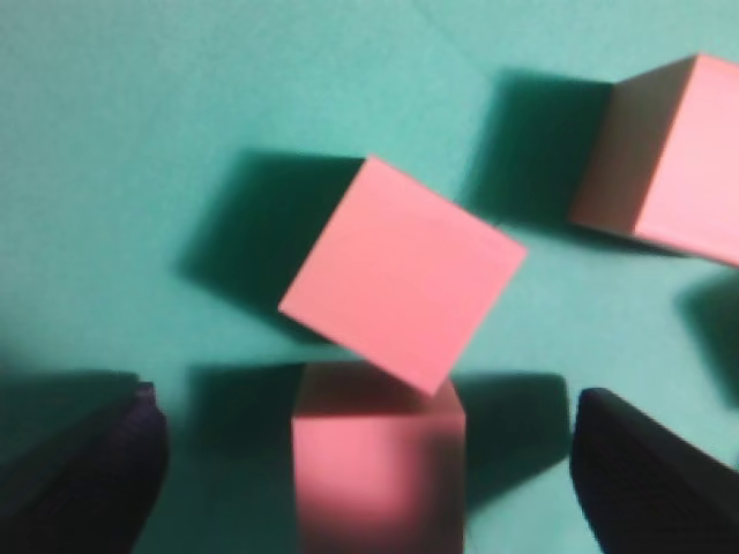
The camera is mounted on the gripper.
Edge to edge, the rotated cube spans 0.031 m.
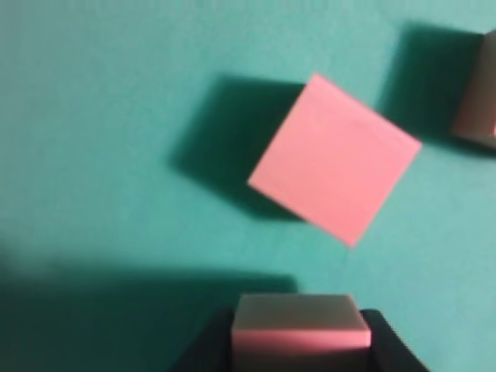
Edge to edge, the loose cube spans 0.031 m.
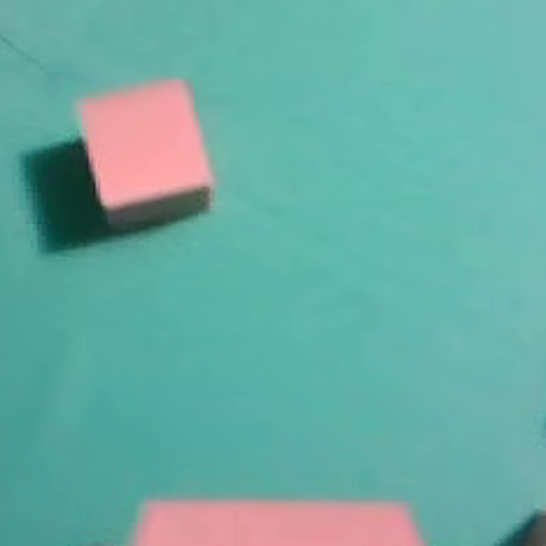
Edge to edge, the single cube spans 0.032 m.
